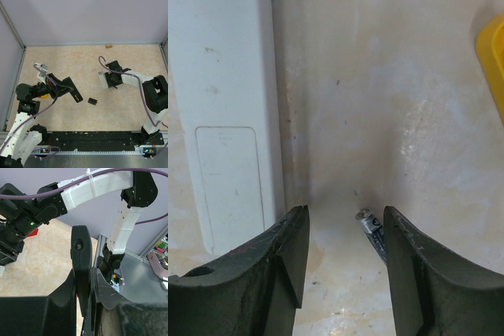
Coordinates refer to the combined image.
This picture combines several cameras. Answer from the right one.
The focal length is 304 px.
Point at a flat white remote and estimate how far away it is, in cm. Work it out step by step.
Pixel: (223, 105)
Opposite edges: (183, 129), (277, 112)
Apparent size = sqrt((277 - 183)^2 + (129 - 112)^2) = 96 px
True size: about 3.7 cm
Distance = focal length * true size / apparent size = 304 * 3.7 / 96 = 11.7 cm
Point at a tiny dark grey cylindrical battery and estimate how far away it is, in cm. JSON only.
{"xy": [369, 225], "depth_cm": 15.6}
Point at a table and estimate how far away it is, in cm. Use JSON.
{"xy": [447, 84], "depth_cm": 13.5}
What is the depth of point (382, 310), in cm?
18.1
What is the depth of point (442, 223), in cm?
16.0
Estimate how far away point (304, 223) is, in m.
0.139
